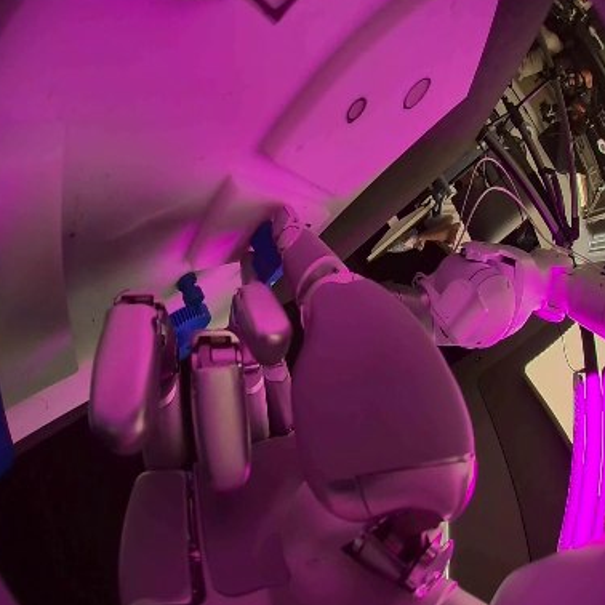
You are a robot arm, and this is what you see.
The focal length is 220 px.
Guess how far the spot at pixel column 149, row 146 is from the lens.
A. 2.0 inches
B. 1.2 inches
A
How far away does the spot at pixel column 253, row 196 sit from the point where this was shot?
A. 1.8 inches
B. 4.0 inches
C. 2.7 inches
B
So how far away from us is the spot at pixel column 207, row 280 in this picture?
A. 13.0 inches
B. 6.0 inches
B
What depth does the camera see the spot at pixel column 402, row 138 at?
A. 10.9 inches
B. 5.8 inches
B
